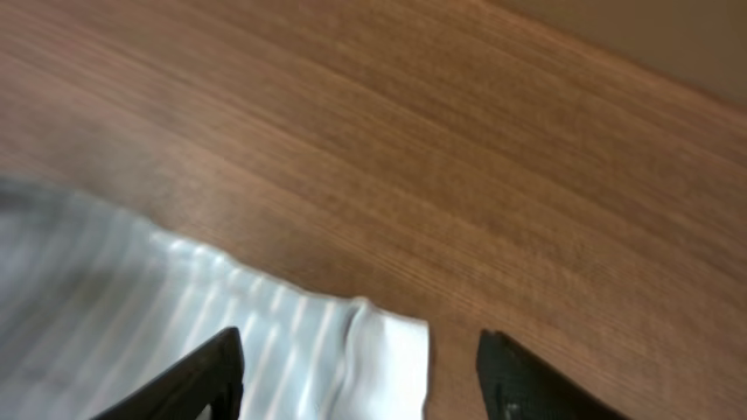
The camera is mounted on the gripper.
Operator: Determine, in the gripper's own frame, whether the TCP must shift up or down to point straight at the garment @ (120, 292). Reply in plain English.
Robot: For pointing at the garment @ (120, 292), the required vertical shift in the gripper frame is down.
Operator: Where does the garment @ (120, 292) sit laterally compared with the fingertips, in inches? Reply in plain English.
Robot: Compared with the fingertips, the garment @ (120, 292) sits off to the side by 3.9 inches left.
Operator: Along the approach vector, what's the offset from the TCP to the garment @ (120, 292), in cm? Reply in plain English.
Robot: Along where the gripper points, the separation between its tips and the garment @ (120, 292) is 4.9 centimeters.
